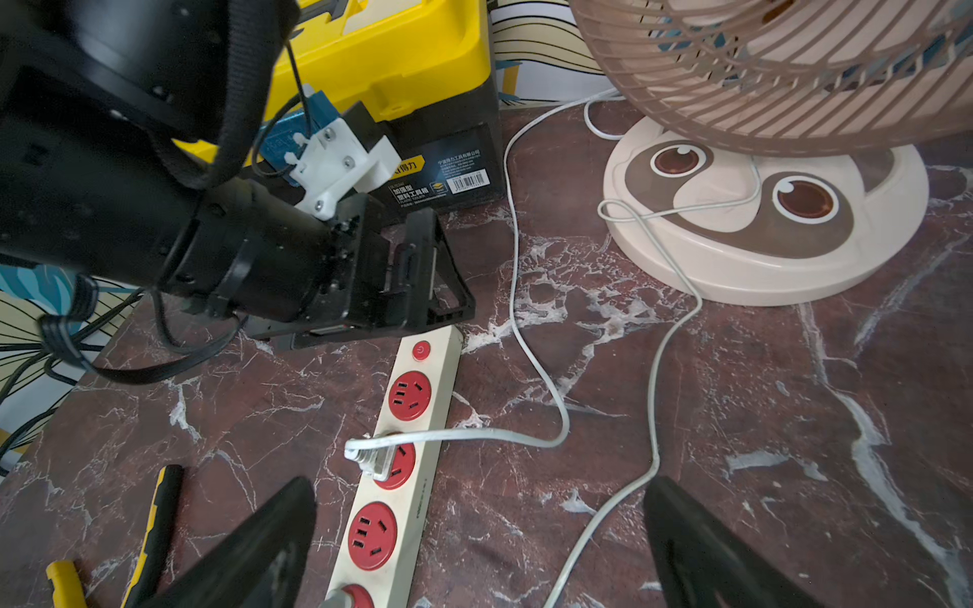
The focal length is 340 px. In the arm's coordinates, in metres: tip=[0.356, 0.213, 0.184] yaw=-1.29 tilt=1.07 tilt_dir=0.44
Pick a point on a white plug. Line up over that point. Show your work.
White plug: pixel (376, 457)
Going straight down, the gripper lands at: (551, 521)
Gap right in the picture ≈ -0.110 m
Gap up in the picture ≈ 0.034 m
Picture right, in the arm's axes = (cos(yaw), sin(yaw)) = (cos(-1.29), sin(-1.29)) = (0.277, -0.961)
Picture up, in the arm's axes = (-sin(yaw), cos(yaw)) = (0.961, 0.277)
Move = gap right × picture right + gap up × picture up = -0.110 × (0.277, -0.961) + 0.034 × (0.961, 0.277) = (0.002, 0.115) m
Target = tip + move = (0.356, 0.213) + (0.002, 0.115) = (0.358, 0.328) m
Distance to move = √(0.002² + 0.115²) = 0.115 m
Lined up before the move (within 0.02 m)? 0.115 ≥ 0.02, so no
